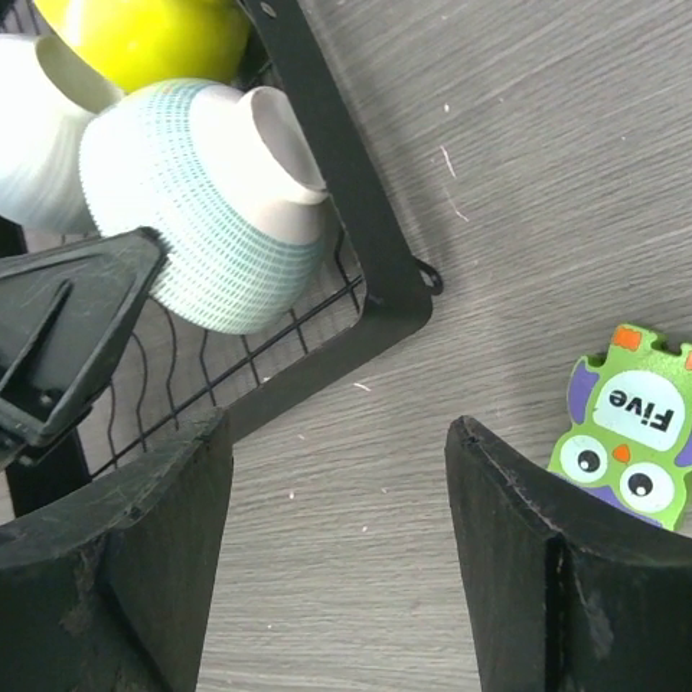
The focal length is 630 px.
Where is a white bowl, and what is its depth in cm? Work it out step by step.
Location: (198, 162)
Edge pixels: (157, 84), (264, 326)
Apparent size = √((264 − 157)² + (326 − 84)²) = 265 px
Real size ≈ 10.3 cm
Distance = focal length × real size / apparent size = 630 × 10.3 / 265 = 24.5 cm
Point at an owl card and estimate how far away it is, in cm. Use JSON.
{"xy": [652, 426], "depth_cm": 21.6}
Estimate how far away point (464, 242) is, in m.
0.28
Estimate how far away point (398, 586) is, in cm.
30.0
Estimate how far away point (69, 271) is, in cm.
21.8
